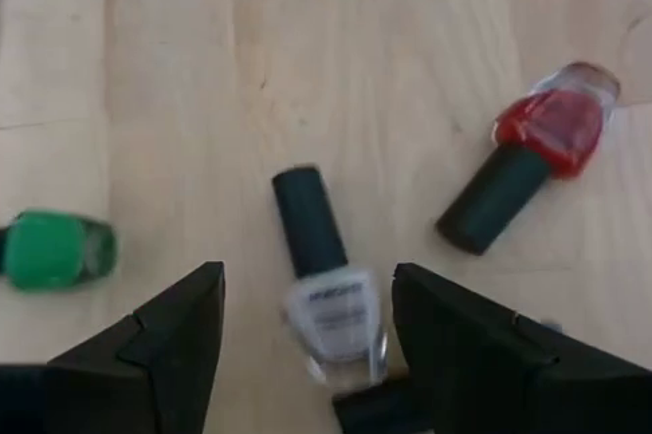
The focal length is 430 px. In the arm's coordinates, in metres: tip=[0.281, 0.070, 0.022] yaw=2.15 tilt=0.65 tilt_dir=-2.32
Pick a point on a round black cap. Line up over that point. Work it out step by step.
Round black cap: at (317, 248)
Going straight down, the gripper lands at: (308, 279)
Error right in the picture ≈ 0.003 m
Error up in the picture ≈ 0.008 m
Picture right, in the arm's axes = (cos(yaw), sin(yaw)) = (cos(2.15), sin(2.15)) = (-0.547, 0.837)
Picture up, in the arm's axes = (-sin(yaw), cos(yaw)) = (-0.837, -0.547)
Move = error right × picture right + error up × picture up = 0.003 × (-0.547, 0.837) + 0.008 × (-0.837, -0.547) = (-0.008, -0.002) m
Target = tip + move = (0.281, 0.070) + (-0.008, -0.002) = (0.273, 0.068) m
Distance to move = √((-0.008)² + (-0.002)²) = 0.008 m
Lined up already (within 0.02 m)? 0.008 < 0.02, so yes
